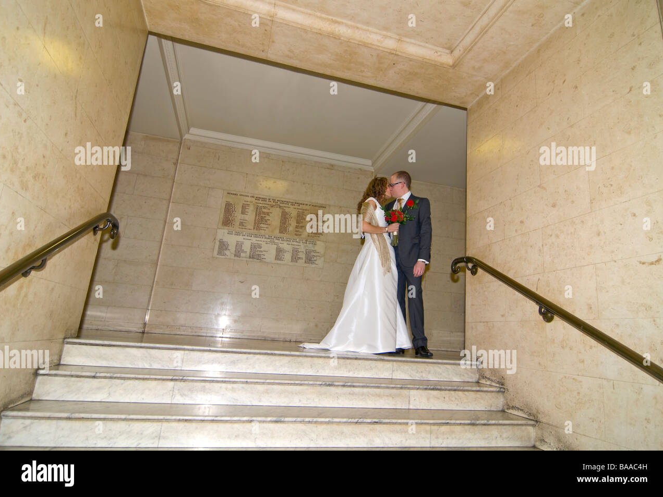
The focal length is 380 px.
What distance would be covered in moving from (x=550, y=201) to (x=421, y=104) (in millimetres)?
3184

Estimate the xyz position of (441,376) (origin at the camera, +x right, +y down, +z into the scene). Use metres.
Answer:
(0.99, 1.15, 3.38)

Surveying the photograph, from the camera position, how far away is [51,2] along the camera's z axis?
213 cm

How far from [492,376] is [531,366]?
467 mm

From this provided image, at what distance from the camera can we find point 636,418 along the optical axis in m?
2.18

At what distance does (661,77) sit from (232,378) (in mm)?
3451

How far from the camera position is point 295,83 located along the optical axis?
5516 millimetres

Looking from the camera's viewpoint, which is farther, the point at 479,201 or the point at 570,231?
the point at 479,201

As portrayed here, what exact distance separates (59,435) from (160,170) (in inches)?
226

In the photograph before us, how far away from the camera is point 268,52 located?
13.5 feet

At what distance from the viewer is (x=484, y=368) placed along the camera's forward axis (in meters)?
3.55

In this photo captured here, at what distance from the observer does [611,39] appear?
2.80 meters

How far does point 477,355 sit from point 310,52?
3.60 m

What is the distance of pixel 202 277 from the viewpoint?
22.3ft

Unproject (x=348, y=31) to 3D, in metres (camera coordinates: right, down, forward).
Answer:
(0.17, -2.18, 3.79)

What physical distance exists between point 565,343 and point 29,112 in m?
3.72

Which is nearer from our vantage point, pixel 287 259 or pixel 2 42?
pixel 2 42

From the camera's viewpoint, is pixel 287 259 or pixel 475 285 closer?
pixel 475 285

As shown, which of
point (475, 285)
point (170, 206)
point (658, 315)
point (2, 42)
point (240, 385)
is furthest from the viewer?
point (170, 206)

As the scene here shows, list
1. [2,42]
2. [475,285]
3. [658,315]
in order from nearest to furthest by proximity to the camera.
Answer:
[2,42], [658,315], [475,285]

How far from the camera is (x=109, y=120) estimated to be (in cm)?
327

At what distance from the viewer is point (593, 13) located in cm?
303

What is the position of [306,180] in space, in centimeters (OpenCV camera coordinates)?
(-49, -136, 754)
